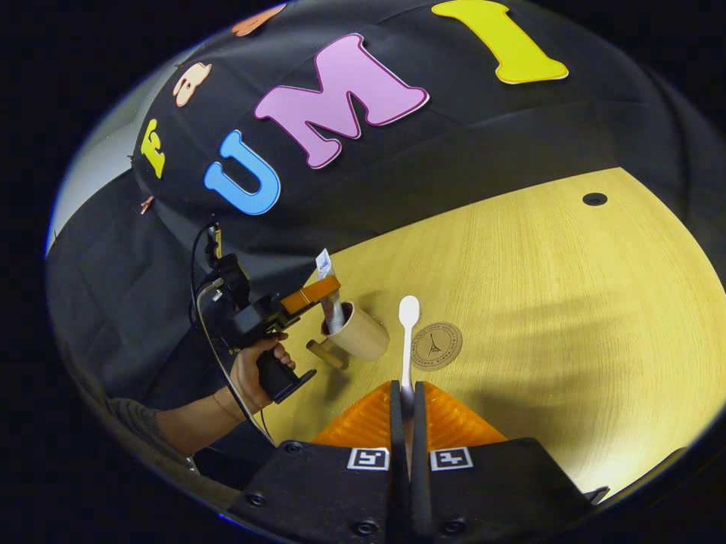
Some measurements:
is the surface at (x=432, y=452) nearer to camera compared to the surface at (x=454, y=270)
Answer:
yep
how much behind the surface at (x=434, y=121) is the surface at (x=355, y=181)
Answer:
20.8 cm
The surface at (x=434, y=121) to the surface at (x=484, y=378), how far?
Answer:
54.3 cm
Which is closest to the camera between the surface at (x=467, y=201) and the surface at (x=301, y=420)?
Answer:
the surface at (x=301, y=420)
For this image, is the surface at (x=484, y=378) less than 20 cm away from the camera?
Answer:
nope
